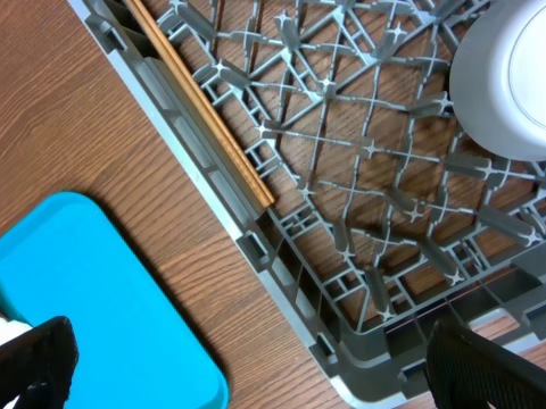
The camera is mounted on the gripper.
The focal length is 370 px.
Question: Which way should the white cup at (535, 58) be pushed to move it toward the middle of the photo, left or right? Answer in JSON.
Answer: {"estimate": "left"}

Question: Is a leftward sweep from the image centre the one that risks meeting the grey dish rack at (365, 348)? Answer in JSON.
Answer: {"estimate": "no"}

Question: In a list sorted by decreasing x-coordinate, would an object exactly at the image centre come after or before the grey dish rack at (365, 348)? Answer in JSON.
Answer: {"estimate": "after"}

